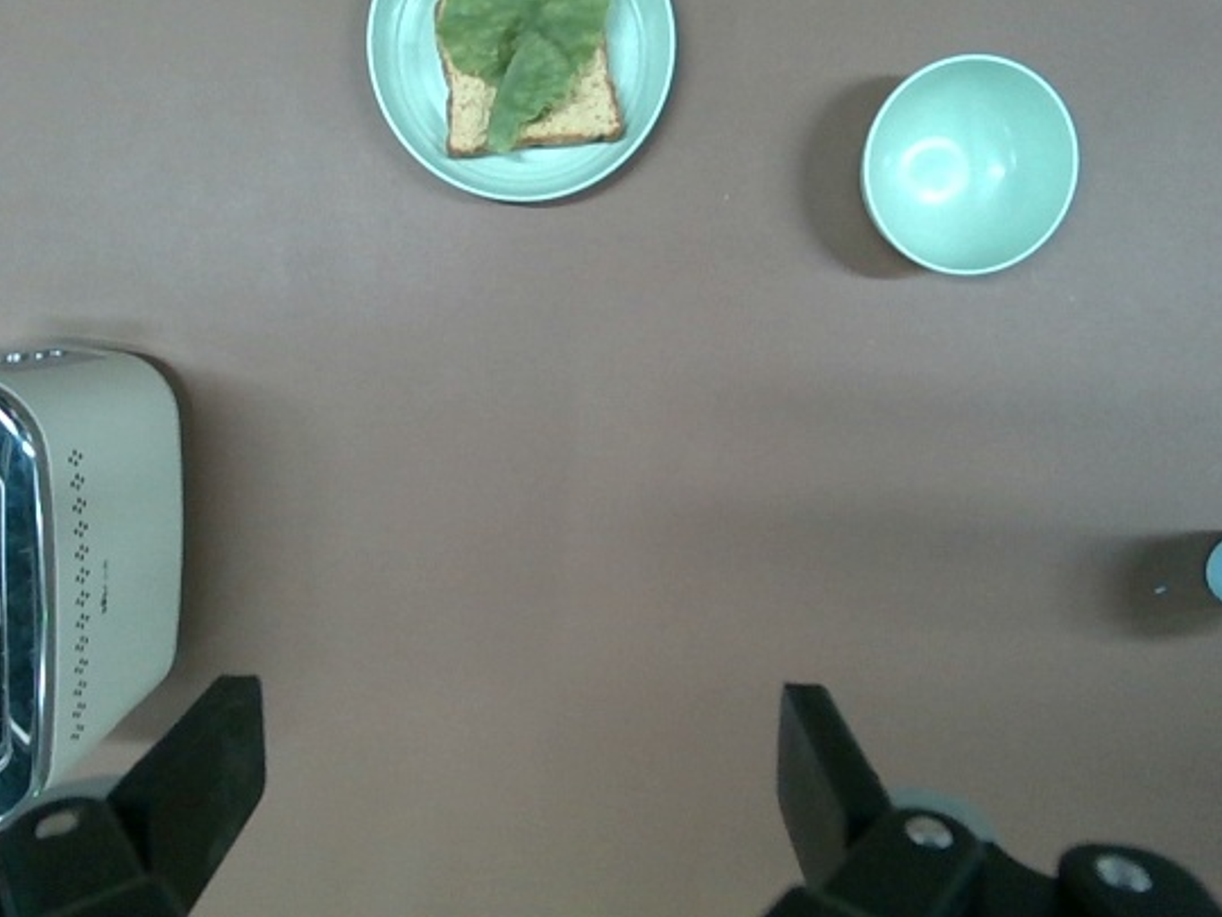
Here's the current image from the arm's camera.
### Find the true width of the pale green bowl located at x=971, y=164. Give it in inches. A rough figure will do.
It's about 5 in across.

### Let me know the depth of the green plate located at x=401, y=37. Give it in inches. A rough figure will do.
Approximately 22 in.

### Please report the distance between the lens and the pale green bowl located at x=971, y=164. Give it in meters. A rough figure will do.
It's 0.59 m away.

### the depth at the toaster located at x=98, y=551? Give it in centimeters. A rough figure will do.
Maybe 50 cm.

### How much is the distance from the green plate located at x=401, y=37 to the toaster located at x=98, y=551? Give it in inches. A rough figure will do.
approx 14 in

